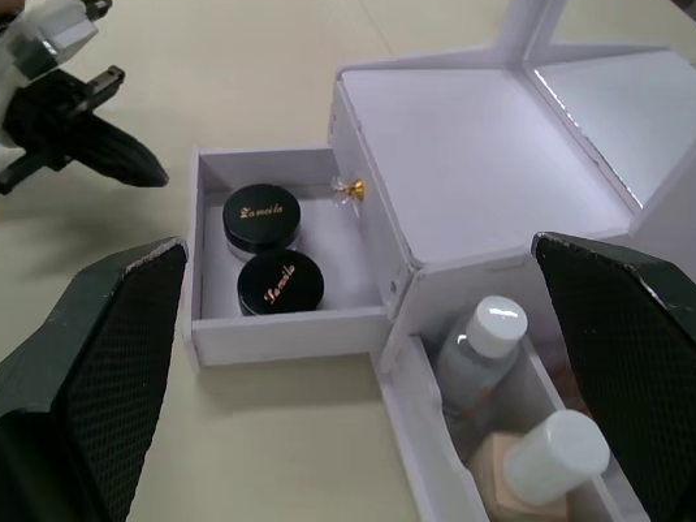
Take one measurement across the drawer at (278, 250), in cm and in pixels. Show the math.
Actual span ≈ 14.7 cm
Edge pixels: (270, 150), (288, 358)
Apparent span = √((288 − 270)² + (358 − 150)²) = 209 px
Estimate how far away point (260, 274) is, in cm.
33.0
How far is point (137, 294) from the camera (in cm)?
7.7
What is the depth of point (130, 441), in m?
0.071
